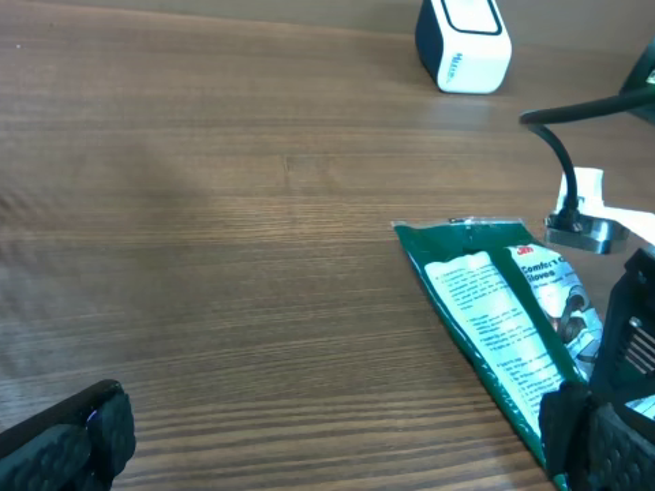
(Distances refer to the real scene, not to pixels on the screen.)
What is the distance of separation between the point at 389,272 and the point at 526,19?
1.749 ft

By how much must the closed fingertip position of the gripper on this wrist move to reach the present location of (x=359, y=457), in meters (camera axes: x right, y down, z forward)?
(0.015, 0.081, 0.143)

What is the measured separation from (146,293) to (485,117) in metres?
0.402

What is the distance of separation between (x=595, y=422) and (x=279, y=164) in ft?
1.111

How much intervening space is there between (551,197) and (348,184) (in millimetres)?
201

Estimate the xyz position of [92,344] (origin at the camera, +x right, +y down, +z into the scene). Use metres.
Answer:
(-0.135, 0.057, 0.258)

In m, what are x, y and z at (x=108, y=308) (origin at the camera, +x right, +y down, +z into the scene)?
(-0.134, 0.039, 0.275)

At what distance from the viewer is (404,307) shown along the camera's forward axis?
1.010 feet

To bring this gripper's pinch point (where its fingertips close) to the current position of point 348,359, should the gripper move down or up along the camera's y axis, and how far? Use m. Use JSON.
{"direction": "down", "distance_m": 0.037}

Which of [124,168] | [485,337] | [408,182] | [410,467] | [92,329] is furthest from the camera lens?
[408,182]

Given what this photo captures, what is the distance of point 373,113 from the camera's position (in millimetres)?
465

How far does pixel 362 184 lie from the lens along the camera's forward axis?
0.387 metres

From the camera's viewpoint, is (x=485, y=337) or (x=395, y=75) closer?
(x=485, y=337)

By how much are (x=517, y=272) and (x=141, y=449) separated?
0.270 m

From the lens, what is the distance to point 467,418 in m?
0.261

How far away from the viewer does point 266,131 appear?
0.417m

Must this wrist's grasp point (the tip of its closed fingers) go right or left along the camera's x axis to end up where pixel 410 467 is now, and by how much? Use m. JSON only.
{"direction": "right", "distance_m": 0.042}

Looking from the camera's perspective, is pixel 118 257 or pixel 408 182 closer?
pixel 118 257

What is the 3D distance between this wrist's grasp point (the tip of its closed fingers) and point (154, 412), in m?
0.181

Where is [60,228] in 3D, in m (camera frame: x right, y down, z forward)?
(-0.183, -0.012, 0.309)

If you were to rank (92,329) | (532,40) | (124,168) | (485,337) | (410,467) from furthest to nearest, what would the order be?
(532,40)
(124,168)
(485,337)
(92,329)
(410,467)

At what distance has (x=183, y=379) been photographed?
0.253m

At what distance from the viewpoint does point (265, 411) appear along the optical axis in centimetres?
24.8

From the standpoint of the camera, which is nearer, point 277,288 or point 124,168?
point 277,288

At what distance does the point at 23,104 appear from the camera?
0.390m

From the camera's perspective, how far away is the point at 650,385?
225 millimetres

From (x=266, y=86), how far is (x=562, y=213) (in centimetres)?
32.4
